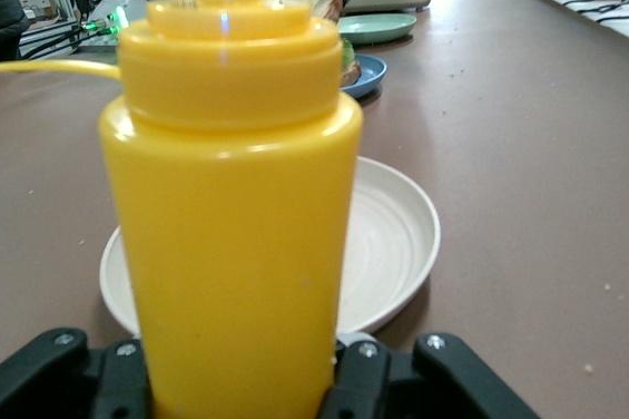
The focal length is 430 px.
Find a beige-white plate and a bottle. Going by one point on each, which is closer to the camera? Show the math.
Beige-white plate: pixel (394, 225), depth: about 27.1 cm
Bottle: pixel (231, 132), depth: about 6.1 cm
Depths: 6.1 < 27.1
Answer: bottle
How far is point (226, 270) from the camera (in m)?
0.065
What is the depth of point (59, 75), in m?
0.822
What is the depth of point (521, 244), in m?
0.263
